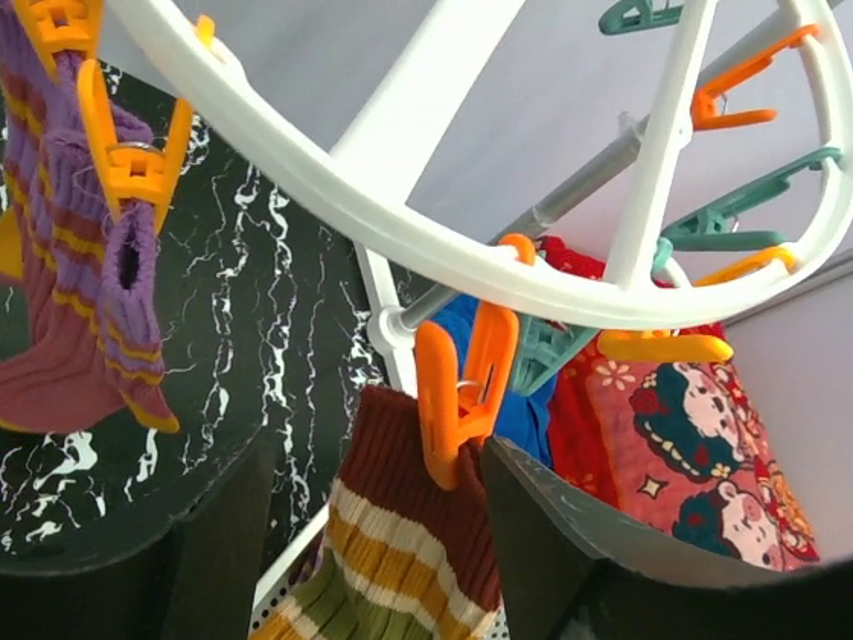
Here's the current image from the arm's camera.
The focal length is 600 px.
Prompt: Checking alignment with the orange clip at 137,171: does the arm go left or right?
a: left
b: right
Response: a: left

Prompt: fingertips to the patterned sock at 378,636 under 2 in?
a: Yes
b: No
Response: b: No

